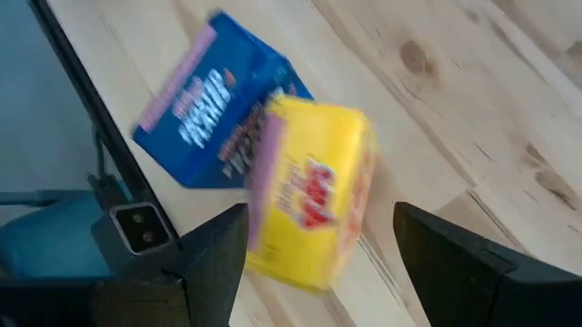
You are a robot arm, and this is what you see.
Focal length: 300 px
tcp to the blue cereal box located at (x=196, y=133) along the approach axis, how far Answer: 2.6 cm
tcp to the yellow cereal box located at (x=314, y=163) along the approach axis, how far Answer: 0.6 cm
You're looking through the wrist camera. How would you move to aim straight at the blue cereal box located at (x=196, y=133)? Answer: Left: 5.3 cm; up: 2.4 cm
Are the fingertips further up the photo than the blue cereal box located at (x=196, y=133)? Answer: No
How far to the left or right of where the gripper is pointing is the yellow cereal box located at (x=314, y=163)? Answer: Left: 0.4 cm
